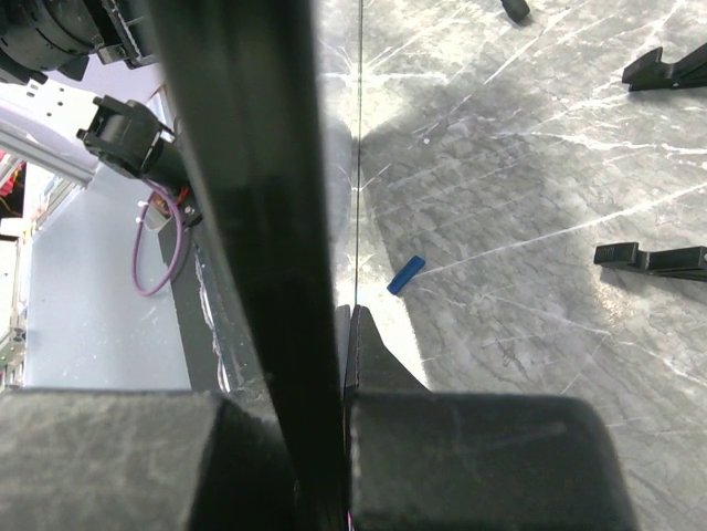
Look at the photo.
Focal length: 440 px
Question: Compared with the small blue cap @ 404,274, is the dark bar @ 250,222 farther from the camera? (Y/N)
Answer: N.

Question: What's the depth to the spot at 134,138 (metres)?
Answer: Along the camera's viewing axis, the spot at 134,138 is 0.546 meters out.

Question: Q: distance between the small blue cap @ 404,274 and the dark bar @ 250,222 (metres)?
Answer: Taking depth into account, the small blue cap @ 404,274 and the dark bar @ 250,222 are 0.348 meters apart.

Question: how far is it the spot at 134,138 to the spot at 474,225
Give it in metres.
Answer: The actual distance between the spot at 134,138 and the spot at 474,225 is close to 0.440 meters.

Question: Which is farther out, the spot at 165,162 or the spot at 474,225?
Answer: Comparing the spot at 474,225 and the spot at 165,162, the more distant object is the spot at 165,162.

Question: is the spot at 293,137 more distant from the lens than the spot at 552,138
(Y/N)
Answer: N.

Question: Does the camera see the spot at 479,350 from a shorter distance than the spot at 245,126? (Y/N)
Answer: N.

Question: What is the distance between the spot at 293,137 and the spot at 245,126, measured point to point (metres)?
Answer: The estimated distance from the spot at 245,126 to the spot at 293,137 is 0.005 meters.

